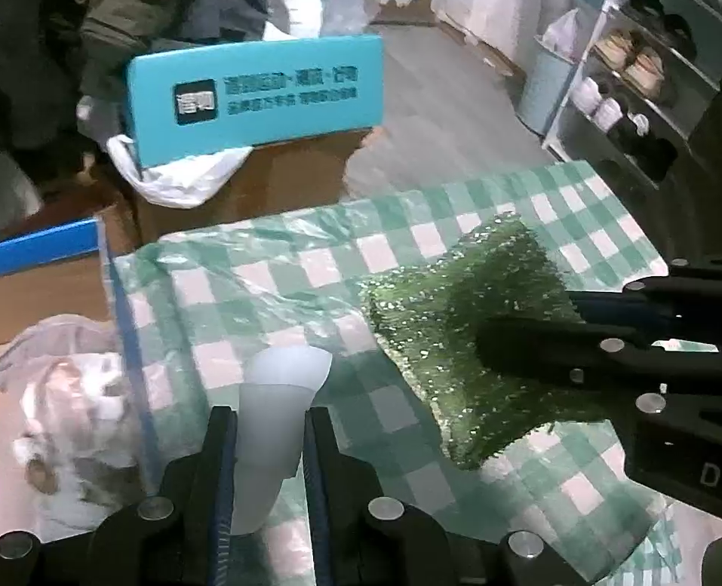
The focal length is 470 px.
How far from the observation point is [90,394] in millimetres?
190

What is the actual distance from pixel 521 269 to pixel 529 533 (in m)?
0.08

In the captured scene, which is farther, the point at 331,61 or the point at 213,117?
the point at 331,61

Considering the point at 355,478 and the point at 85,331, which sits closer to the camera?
the point at 355,478

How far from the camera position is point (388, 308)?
139 millimetres

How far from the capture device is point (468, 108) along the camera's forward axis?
4.517 ft

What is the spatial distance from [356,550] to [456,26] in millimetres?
2078

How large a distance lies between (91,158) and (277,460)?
2.826ft

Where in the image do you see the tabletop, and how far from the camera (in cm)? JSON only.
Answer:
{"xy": [554, 213], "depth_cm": 52.6}

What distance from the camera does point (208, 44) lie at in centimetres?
49.5

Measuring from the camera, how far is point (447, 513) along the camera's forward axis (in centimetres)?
30.8

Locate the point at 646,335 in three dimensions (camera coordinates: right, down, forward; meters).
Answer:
(0.091, 0.012, 0.125)

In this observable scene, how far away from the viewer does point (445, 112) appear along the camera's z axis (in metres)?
1.33

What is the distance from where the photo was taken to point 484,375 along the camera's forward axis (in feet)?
0.47

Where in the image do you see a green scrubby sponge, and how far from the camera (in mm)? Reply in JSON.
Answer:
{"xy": [462, 334], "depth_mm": 141}

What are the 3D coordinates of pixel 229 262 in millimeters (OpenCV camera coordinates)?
(-108, -26, 370)

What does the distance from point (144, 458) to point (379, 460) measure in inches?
7.37

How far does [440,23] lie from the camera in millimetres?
1764

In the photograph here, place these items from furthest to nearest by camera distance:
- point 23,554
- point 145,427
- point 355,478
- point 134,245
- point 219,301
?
point 134,245, point 219,301, point 145,427, point 355,478, point 23,554
